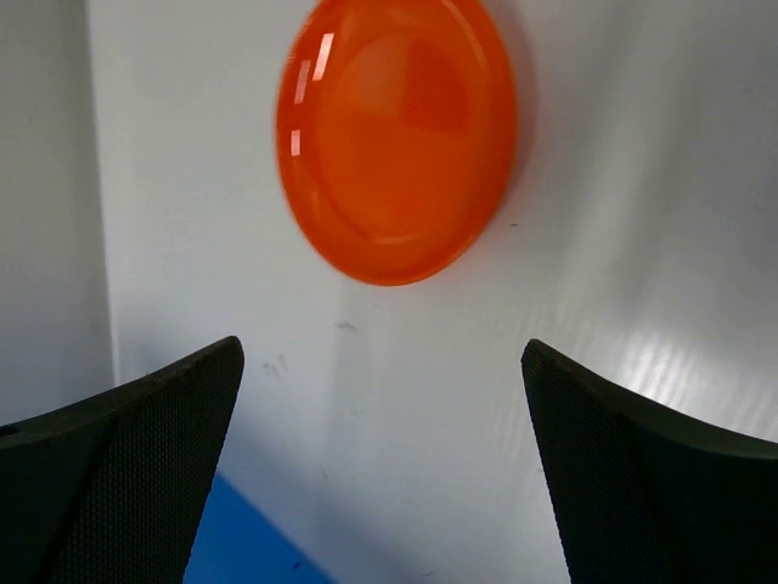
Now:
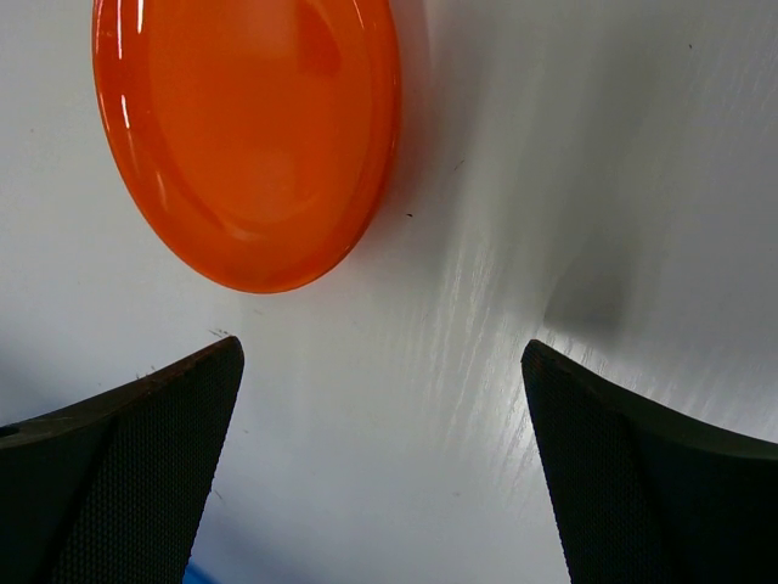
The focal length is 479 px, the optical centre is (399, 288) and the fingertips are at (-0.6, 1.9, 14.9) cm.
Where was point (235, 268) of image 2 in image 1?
[366, 265]
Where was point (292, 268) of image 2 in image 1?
[410, 267]
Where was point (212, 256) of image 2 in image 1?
[350, 256]
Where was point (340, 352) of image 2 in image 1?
[446, 339]
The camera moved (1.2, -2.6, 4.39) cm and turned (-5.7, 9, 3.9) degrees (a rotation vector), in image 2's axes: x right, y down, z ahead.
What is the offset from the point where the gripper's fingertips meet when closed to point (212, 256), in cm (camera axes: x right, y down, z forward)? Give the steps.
In image 1: (350, 256)
Lens distortion: small
Without the rotation = (350, 256) rotated by (5.7, -9, -3.9) degrees = (267, 212)
Disparity in x = 267 - 212 = 55 px
Pixels from centre = 267 - 399 = -132 px
Depth = (focal length * move right - pixels from centre * move ahead) / disparity = (479 * 1.2 - (-132) * 4.39) / 55 = (574.8 - (-579.48)) / 55 = 1154.28 / 55 = 21.0 cm
Right of the camera = (x - centre x) * depth / focal length = (212 - 399) * 21.0 / 479 = -8.2 cm
Down from the camera = (y - centre y) * depth / focal length = (256 - 288) * 21.0 / 479 = -1.4 cm
Offset = (right, down, depth) - fingertips = (-8.2, -1.4, 21.0) - (-0.6, 1.9, 14.9) = (-7.6, -3.3, 6.1) cm
Between the fingers? no
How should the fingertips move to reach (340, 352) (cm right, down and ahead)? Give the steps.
In image 1: (446, 339)
Lens distortion: small
Without the rotation = (446, 339) rotated by (5.7, -9, -3.9) degrees = (372, 290)
Disparity in y = 290 - 352 = -62 px
Pixels from centre = 290 - 288 = 2 px
Depth = (focal length * move down - pixels from centre * move ahead) / disparity = (479 * (-2.6) - 2 * 4.39) / (-62) = (-1245.4 - 8.78) / (-62) = -1254.18 / (-62) = 20.2 cm
Right of the camera = (x - centre x) * depth / focal length = (340 - 399) * 20.2 / 479 = -2.5 cm
Down from the camera = (y - centre y) * depth / focal length = (352 - 288) * 20.2 / 479 = 2.7 cm
Offset = (right, down, depth) - fingertips = (-2.5, 2.7, 20.2) - (-0.6, 1.9, 14.9) = (-1.9, 0.8, 5.3) cm
Between the fingers? no
